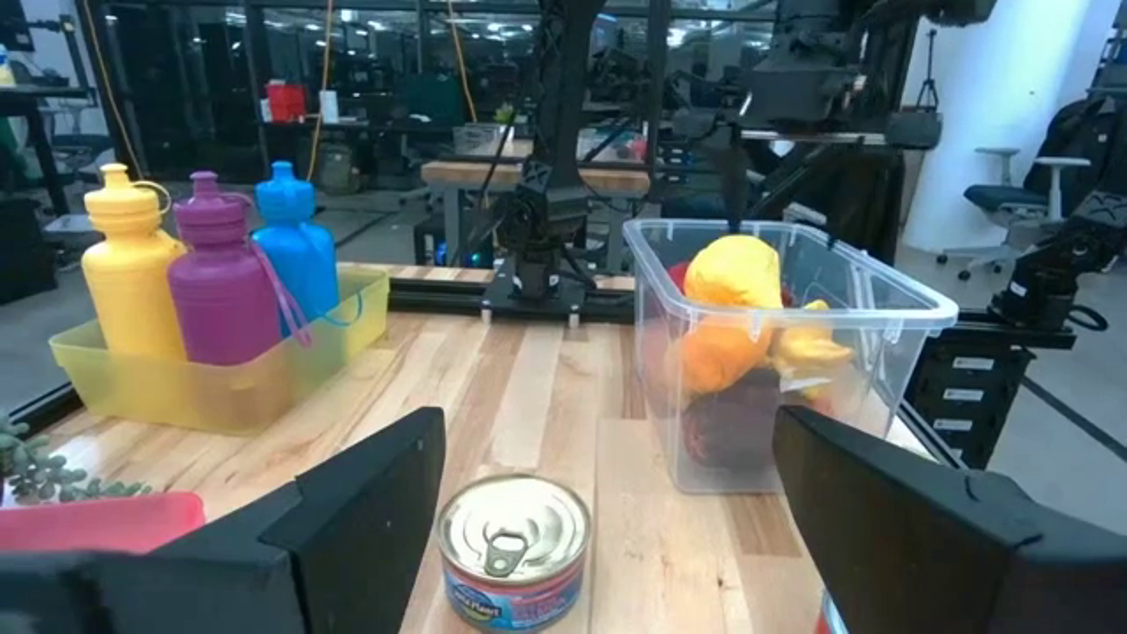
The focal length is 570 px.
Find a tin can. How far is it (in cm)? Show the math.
Pixel: (515, 520)
Endpoints: (442, 553), (585, 553)
Apparent size = 585 - 442 = 143 px
True size ≈ 7.6 cm
Distance from the camera = focal length · true size / apparent size = 570 · 7.6 / 143 = 30.3 cm
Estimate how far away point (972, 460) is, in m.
0.724
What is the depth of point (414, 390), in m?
0.544
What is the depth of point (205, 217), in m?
0.422
